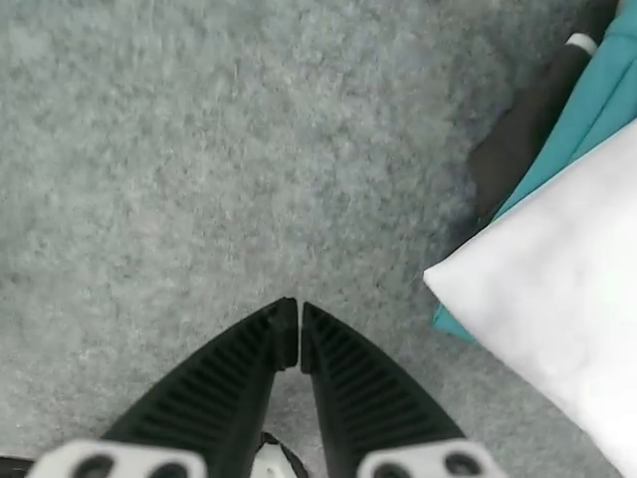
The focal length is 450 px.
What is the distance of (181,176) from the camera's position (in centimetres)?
21.5

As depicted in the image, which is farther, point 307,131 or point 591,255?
point 307,131

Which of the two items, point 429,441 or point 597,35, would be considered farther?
point 597,35

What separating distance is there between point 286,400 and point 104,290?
0.387 ft

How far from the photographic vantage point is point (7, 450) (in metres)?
0.28

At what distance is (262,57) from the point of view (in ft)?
0.64

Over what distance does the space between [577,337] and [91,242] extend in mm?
232

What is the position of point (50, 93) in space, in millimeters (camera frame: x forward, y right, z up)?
(201, -124, 66)

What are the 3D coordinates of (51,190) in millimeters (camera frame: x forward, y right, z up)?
(218, -134, 24)

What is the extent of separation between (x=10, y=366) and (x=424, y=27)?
0.932 ft

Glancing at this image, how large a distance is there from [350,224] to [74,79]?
141 millimetres

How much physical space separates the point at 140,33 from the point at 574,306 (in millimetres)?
215

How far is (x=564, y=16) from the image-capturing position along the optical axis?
0.619 ft

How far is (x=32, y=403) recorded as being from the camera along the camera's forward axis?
0.27 metres

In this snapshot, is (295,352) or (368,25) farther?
(368,25)

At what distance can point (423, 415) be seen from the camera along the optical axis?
8.7 cm

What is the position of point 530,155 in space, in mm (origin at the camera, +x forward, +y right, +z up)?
(188, 85, 35)

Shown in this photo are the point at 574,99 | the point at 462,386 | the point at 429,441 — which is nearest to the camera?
the point at 429,441

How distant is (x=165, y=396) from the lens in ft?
0.29

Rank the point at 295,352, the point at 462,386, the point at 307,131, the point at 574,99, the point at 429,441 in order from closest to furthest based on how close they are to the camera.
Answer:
1. the point at 429,441
2. the point at 295,352
3. the point at 574,99
4. the point at 307,131
5. the point at 462,386

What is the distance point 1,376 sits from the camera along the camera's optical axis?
26.0 centimetres

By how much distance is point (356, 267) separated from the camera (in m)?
0.23

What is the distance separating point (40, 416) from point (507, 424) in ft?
0.92
